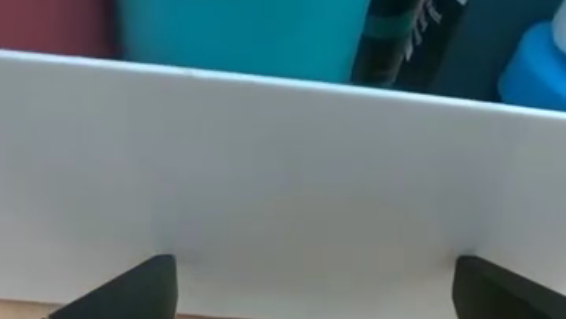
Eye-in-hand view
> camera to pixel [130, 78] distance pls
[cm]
Maybe 7cm.
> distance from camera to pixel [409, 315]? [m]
Pixel [409, 315] sits about 0.13m away.
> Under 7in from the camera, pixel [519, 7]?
yep
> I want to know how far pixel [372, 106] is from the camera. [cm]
About 8cm.
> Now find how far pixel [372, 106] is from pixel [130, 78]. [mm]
Approximately 35mm.
